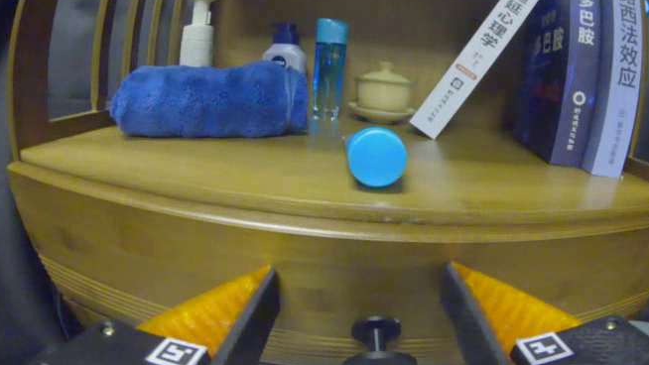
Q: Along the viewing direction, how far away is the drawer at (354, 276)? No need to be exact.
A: 14 cm.
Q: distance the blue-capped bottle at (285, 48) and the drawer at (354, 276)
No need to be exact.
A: 36 cm.
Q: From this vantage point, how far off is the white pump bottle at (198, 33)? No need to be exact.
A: 35 cm.
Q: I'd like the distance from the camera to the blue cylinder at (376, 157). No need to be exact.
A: 16 cm.
